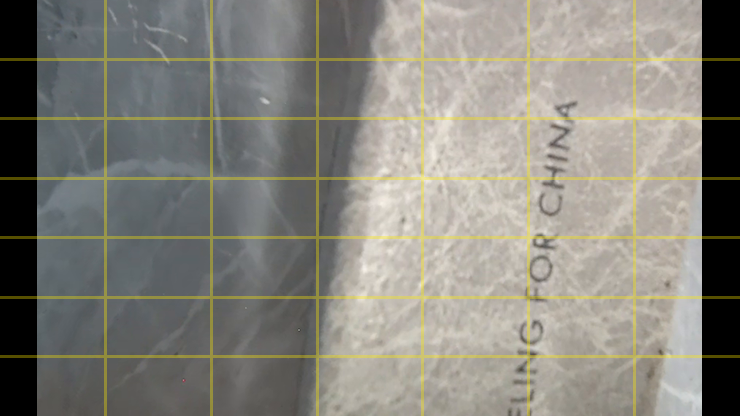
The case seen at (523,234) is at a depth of three inches.
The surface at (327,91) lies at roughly five inches from the camera.
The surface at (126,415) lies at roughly six inches from the camera.
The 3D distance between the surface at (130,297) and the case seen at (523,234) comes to five inches.
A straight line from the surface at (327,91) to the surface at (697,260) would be four inches long.
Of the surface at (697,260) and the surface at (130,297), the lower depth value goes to the surface at (697,260).
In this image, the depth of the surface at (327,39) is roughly five inches.
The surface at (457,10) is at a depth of three inches.
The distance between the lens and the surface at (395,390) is three inches.
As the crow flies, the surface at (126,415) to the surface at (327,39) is four inches.
